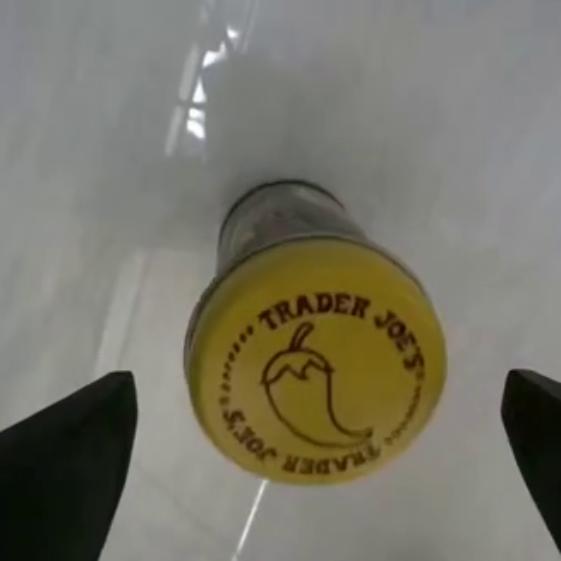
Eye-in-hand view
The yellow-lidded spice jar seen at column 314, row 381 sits 1.4 centimetres from the gripper's fingertips.
